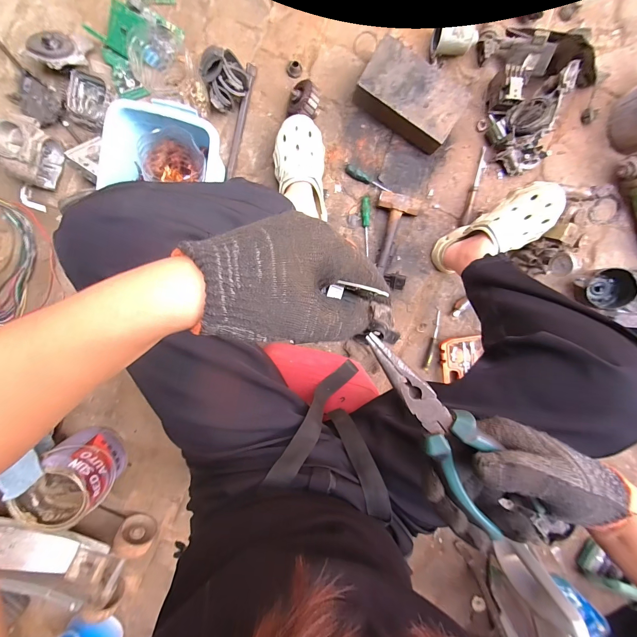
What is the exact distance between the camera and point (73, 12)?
61.3 centimetres

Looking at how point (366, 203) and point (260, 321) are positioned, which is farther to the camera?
point (366, 203)

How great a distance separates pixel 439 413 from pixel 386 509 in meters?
0.237

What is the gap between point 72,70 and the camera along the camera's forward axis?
0.608 metres

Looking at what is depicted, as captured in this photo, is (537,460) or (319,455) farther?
(319,455)

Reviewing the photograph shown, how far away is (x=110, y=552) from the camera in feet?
2.414

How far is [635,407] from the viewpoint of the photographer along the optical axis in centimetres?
30.0

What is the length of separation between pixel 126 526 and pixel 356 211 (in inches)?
38.77

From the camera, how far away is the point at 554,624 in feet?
2.181

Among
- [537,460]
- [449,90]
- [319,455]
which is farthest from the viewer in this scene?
[449,90]

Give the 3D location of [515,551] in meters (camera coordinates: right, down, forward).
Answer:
(0.515, 0.608, 0.786)

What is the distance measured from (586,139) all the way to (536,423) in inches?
29.82

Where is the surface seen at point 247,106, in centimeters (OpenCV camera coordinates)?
(-15.6, -46.5, 66.1)

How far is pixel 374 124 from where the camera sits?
686 mm

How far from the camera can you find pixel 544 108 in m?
0.611

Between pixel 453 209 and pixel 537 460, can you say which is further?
pixel 453 209

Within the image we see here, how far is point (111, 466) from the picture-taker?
717mm

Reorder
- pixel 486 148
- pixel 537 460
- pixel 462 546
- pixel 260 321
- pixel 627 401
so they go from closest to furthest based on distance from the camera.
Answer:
1. pixel 260 321
2. pixel 537 460
3. pixel 627 401
4. pixel 486 148
5. pixel 462 546

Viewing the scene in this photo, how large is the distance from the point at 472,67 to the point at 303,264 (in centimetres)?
81.1

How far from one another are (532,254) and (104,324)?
804mm

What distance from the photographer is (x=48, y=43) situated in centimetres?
57.6

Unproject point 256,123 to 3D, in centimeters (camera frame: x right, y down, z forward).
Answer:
(-13.8, -43.6, 67.2)

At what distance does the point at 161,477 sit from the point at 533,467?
876mm
